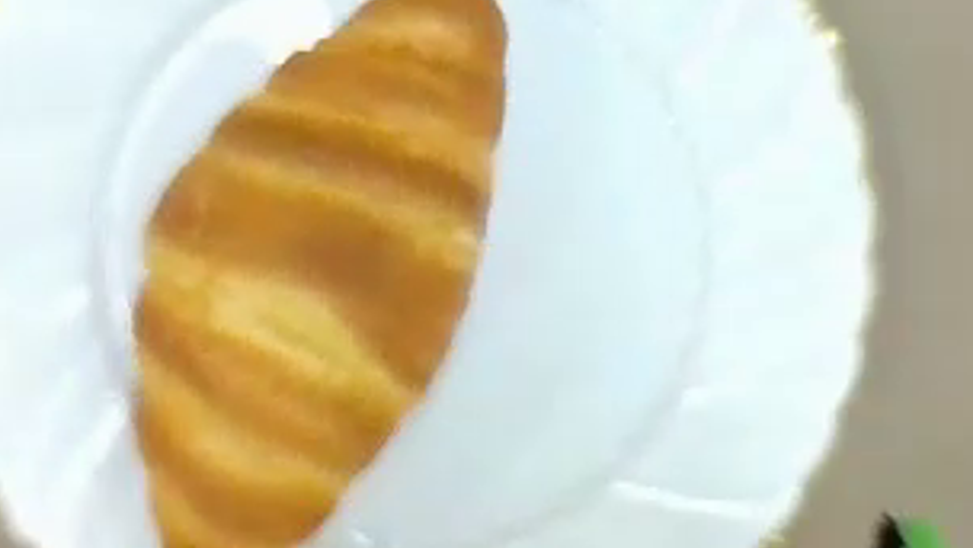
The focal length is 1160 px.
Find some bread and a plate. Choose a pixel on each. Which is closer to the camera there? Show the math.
Bread: at (312, 245), depth ~ 22.4 cm
Plate: at (619, 434), depth ~ 27.2 cm
Depths: 22.4 < 27.2
Closer: bread
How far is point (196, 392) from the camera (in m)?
0.228
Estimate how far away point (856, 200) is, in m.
0.269
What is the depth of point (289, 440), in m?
0.230
